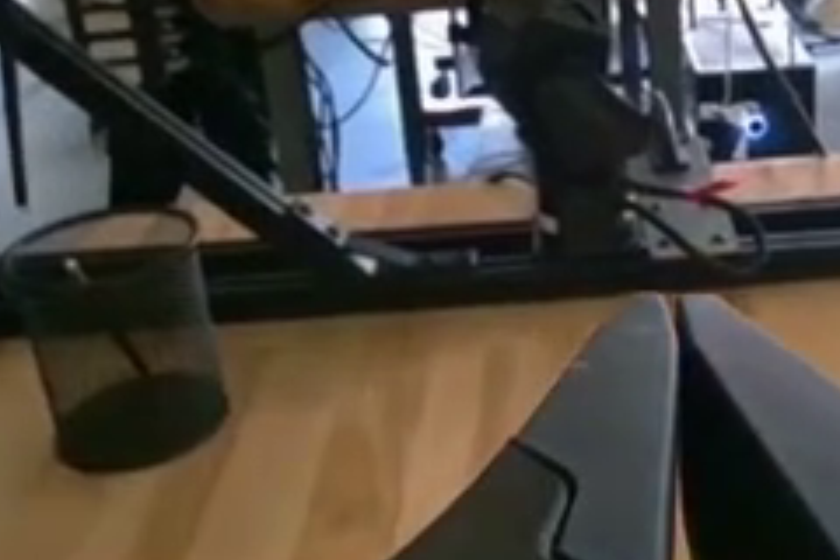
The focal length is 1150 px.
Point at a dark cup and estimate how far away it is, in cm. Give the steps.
Pixel: (127, 341)
Edges: (93, 214), (144, 468)
Span in the image = sqrt((144 - 93)**2 + (468 - 214)**2) = 259 px
Actual span ~ 12.3 cm
Distance = focal length * actual span / span in the image = 1150 * 12.3 / 259 = 54.6 cm
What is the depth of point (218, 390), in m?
0.557
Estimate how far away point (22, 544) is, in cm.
48.1
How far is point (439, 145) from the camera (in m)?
2.520
